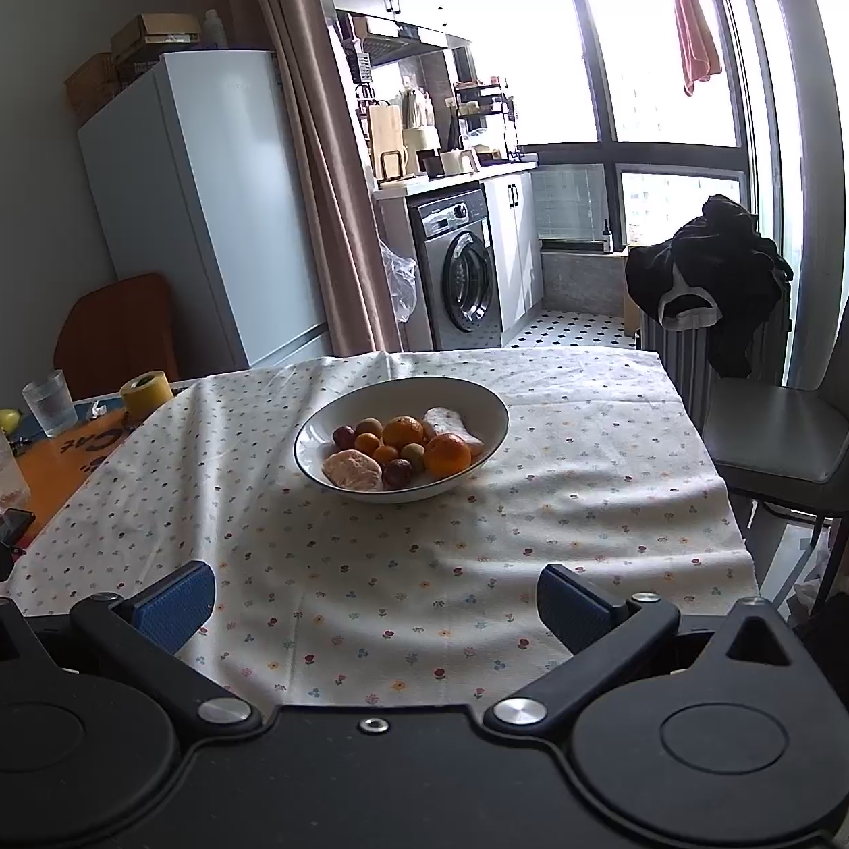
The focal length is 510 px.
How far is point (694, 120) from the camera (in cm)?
180.6
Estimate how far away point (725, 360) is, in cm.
105.3
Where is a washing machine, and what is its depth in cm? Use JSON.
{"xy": [451, 227], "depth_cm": 188.2}
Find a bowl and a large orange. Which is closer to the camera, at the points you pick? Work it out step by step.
Bowl: pixel (484, 412), depth ≈ 49.1 cm
Large orange: pixel (447, 455), depth ≈ 42.6 cm
Depths: 42.6 < 49.1
Closer: large orange
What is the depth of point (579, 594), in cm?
10.5
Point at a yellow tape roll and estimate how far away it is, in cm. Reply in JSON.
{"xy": [143, 394], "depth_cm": 71.9}
